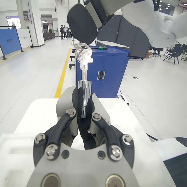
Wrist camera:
> Compared with the lock @ [85, 95], is the spot at pixel [34, 7] closer to the camera?
nope
> What depth would a depth sensor at the camera report for the spot at pixel [155, 138]? I need it in inches. A rough figure will do.
41 inches
> From where this photo was taken, how far away is the spot at pixel [8, 106]? I need it in inches. A rough figure will do.
44 inches
> Give me the range from the camera to the spot at pixel [0, 145]. I need it in inches. A rough figure will do.
9 inches
> Tell me the distance from the viewpoint to the spot at pixel [136, 67]. I need it in inches. A rough figure will do.
130 inches
> What's the spatial distance between the lock @ [85, 95] and the spot at pixel [34, 7]? I need it in inches. A rough figure will do.
256 inches
> Please report the distance between the lens and the spot at pixel [0, 137]. I need it in inches. A rough figure will do.
10 inches
